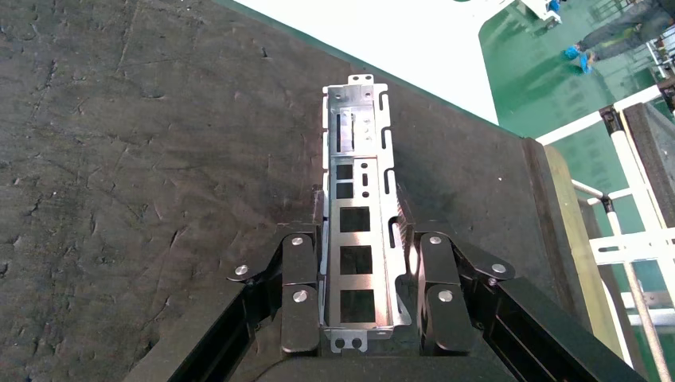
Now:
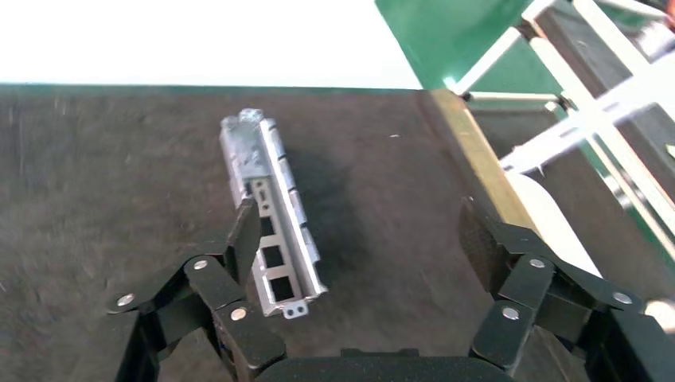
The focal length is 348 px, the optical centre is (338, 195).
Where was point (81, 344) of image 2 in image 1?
[123, 304]
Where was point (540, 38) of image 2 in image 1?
[623, 133]
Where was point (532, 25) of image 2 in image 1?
[619, 117]
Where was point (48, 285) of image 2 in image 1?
[108, 211]
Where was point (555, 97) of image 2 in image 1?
[601, 194]
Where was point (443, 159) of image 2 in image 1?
[541, 223]
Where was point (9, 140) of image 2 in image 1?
[121, 20]
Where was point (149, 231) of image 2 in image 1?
[238, 187]
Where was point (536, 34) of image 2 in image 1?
[621, 127]
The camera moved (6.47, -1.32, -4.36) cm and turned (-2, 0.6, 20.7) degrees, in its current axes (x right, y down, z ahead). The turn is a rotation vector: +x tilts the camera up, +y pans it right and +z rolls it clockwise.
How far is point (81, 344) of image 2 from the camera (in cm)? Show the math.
In image 1: (123, 304)
Lens distortion: small
With the camera's turn undone = (123, 304) rotated by (2, -0.6, -20.7) degrees = (171, 360)
Disparity in x = 171 - 81 = 90 px
Pixels from centre = 171 - 338 = -167 px
Depth = (focal length × move right - pixels from centre × move ahead) / disparity = (348 × 6.47 - (-167) × (-4.36)) / 90 = (2251.56 - 728.12) / 90 = 1523.44 / 90 = 16.9 cm
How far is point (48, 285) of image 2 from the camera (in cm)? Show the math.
In image 1: (108, 211)
Lens distortion: small
With the camera's turn undone = (108, 211) rotated by (2, -0.6, -20.7) degrees = (122, 280)
Disparity in x = 122 - 48 = 74 px
Pixels from centre = 122 - 338 = -216 px
Depth = (focal length × move right - pixels from centre × move ahead) / disparity = (348 × 6.47 - (-216) × (-4.36)) / 74 = (2251.56 - 941.76) / 74 = 1309.8 / 74 = 17.7 cm
